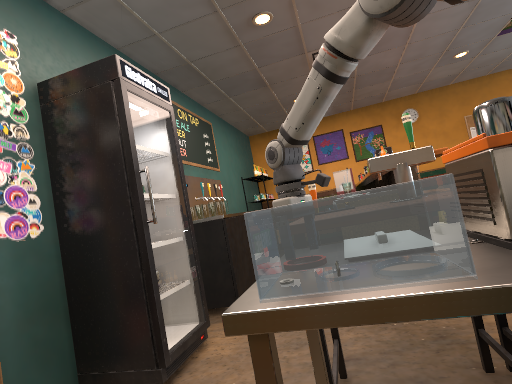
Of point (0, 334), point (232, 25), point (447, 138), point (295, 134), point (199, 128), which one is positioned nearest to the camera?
point (295, 134)

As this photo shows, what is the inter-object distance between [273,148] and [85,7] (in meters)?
2.466

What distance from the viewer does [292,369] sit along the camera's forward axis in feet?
5.502

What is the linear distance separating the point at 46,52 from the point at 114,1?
63.4 centimetres

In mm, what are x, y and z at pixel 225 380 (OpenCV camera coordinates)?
(-166, 1027, 1694)

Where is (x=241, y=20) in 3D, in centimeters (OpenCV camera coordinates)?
(-13.2, -156.4, 283.7)

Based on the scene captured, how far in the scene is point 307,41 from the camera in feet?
11.207

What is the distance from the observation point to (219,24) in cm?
283.5

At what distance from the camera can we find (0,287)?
157.3 cm

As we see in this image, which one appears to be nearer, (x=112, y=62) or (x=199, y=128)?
(x=112, y=62)

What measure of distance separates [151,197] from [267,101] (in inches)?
143.29

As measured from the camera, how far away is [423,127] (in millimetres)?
6065

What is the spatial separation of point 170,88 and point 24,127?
7.063 ft

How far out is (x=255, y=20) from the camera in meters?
2.861

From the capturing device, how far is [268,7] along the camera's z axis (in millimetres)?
2727

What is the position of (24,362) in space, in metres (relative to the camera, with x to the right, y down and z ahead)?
(-1.199, 0.883, 1.611)

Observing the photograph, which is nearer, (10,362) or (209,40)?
(10,362)

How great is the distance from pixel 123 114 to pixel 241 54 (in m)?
2.018

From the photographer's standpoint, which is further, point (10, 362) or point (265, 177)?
point (265, 177)

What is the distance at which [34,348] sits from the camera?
167.2cm

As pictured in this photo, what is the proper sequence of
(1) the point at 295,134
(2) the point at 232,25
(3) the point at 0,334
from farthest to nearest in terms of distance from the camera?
1. (2) the point at 232,25
2. (3) the point at 0,334
3. (1) the point at 295,134

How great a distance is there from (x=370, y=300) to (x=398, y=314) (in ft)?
0.119

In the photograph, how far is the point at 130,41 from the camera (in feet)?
9.314
